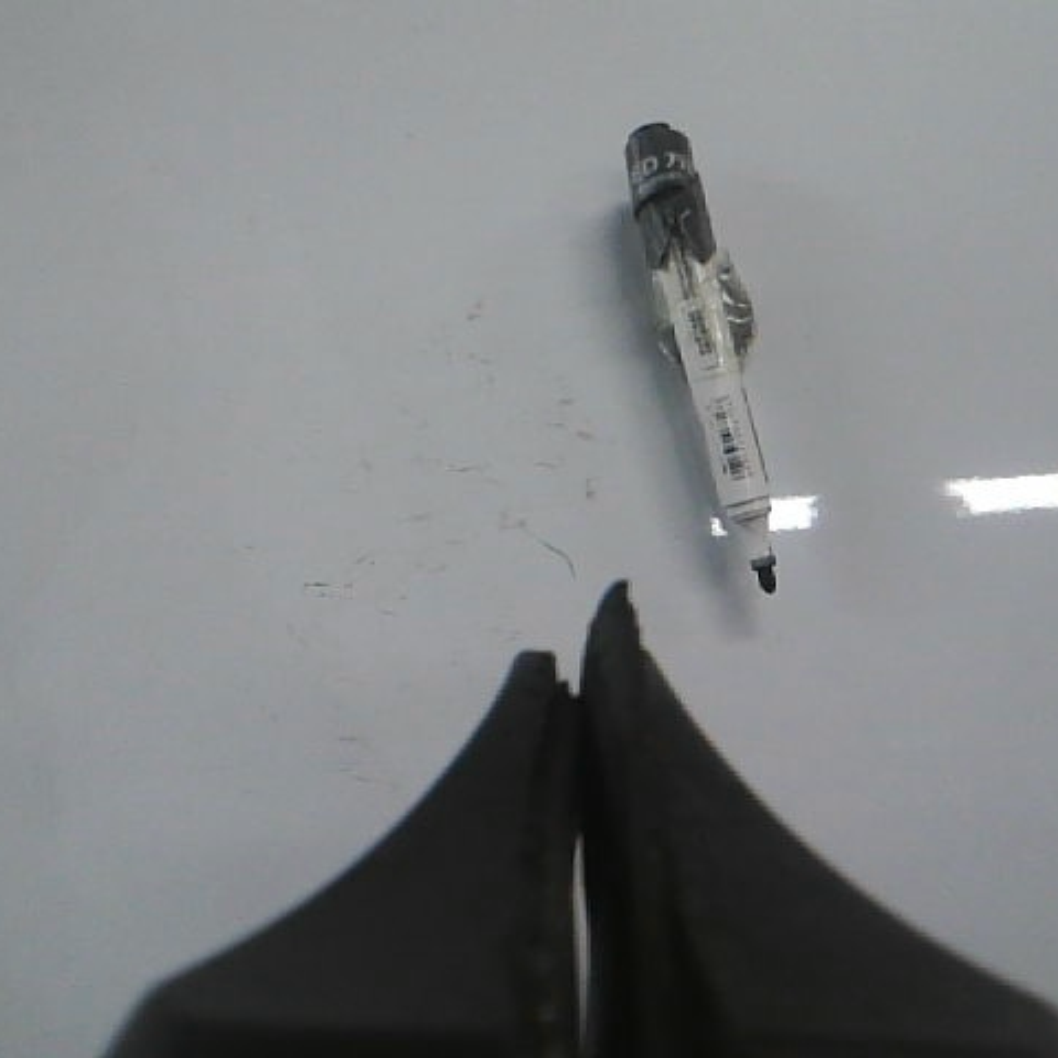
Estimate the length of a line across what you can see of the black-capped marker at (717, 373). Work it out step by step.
Actual size ~ 13.9 cm
Opposite edges: (655, 124), (773, 594)
Size in pixels = sqrt((773 - 655)**2 + (594 - 124)**2) = 485 px
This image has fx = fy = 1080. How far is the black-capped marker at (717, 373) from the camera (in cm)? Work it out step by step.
Depth = focal length * actual size / size in pixels = 1080 * 13.9 / 485 = 31.0 cm
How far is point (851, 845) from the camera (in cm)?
30.4
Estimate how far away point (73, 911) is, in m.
0.318
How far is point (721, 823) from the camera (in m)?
0.078
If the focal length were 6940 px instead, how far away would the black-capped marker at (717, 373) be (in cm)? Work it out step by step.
Depth = focal length * actual size / size in pixels = 6940 * 13.9 / 485 = 198.9 cm
